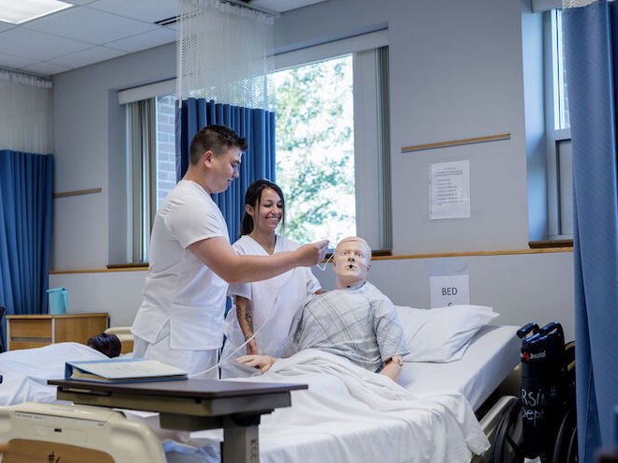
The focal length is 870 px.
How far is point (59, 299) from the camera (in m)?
6.098
